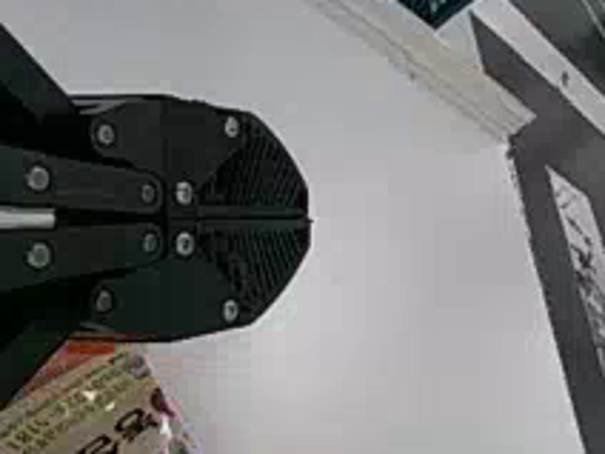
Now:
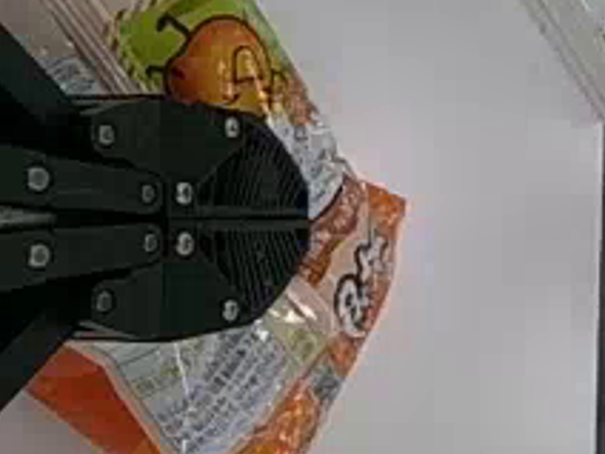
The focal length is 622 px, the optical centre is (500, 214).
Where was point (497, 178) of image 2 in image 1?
[409, 243]
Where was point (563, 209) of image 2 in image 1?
[486, 244]
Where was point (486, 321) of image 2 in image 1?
[440, 389]
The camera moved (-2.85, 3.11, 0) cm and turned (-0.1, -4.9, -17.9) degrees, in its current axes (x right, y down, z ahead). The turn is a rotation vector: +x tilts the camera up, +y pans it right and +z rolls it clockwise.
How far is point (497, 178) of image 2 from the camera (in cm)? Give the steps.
Match in image 1: (409, 243)
Lens distortion: small
Without the rotation = (409, 243) rotated by (0.1, 4.9, 17.9) degrees = (458, 221)
Parallax in y = 221 - 178 = 43 px
Pixels from centre = 221 - 214 = 7 px
Depth = (focal length * move down - pixels from centre * move ahead) / parallax = (622 * 3.11 - 7 * 0) / 43 = (1934.42 - 0) / 43 = 1934.42 / 43 = 45.0 cm
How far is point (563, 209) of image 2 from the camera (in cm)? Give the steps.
Match in image 1: (486, 244)
Lens distortion: small
Without the rotation = (486, 244) rotated by (0.1, 4.9, 17.9) degrees = (530, 245)
Parallax in y = 245 - 209 = 36 px
Pixels from centre = 245 - 214 = 31 px
Depth = (focal length * move down - pixels from centre * move ahead) / parallax = (622 * 3.11 - 31 * 0) / 36 = (1934.42 - 0) / 36 = 1934.42 / 36 = 53.7 cm
